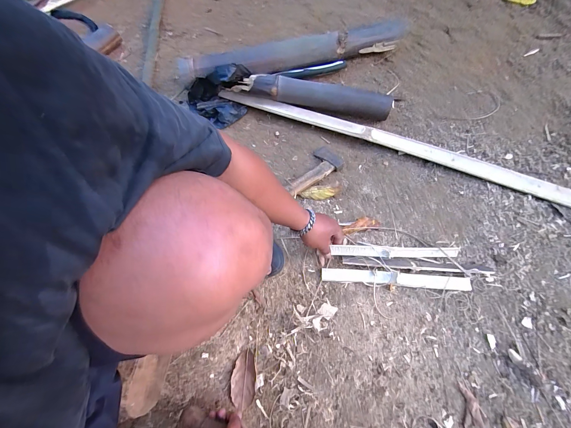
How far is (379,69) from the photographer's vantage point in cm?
84.6

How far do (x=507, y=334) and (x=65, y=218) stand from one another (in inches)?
28.80

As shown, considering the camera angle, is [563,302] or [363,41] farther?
[363,41]

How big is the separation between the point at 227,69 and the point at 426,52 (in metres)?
0.69

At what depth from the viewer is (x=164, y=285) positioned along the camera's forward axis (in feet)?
0.54

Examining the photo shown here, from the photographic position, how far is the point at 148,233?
0.17 meters

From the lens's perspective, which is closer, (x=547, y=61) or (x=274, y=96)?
(x=274, y=96)

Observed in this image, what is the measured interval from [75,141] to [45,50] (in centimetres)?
4.8

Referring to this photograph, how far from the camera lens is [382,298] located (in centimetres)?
54.6

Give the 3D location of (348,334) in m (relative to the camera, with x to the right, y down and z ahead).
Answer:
(0.133, 0.254, 0.521)

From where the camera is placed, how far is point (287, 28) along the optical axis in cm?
94.4

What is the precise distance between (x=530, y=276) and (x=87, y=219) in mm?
784

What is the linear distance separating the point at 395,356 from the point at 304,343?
18.5 centimetres

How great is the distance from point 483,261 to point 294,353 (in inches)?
18.69

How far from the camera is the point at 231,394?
19.44 inches

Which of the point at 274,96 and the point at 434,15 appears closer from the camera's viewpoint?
the point at 274,96

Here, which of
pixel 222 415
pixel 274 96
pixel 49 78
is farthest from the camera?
pixel 274 96

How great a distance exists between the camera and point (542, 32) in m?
0.87

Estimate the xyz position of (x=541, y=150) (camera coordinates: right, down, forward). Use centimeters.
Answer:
(68.3, -16.9, 66.1)

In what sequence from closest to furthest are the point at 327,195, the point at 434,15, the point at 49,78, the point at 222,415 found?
the point at 49,78 → the point at 222,415 → the point at 327,195 → the point at 434,15

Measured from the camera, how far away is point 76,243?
0.14 m

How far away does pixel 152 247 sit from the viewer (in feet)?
0.54

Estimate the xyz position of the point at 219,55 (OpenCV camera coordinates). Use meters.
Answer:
(-0.204, -0.491, 0.766)
